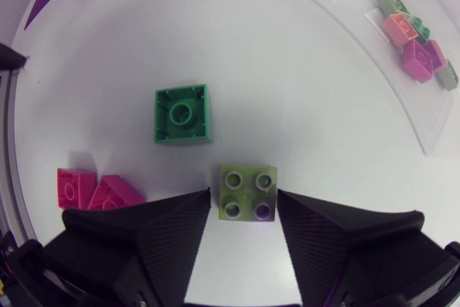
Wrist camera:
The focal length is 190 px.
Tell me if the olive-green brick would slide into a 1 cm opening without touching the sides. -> No
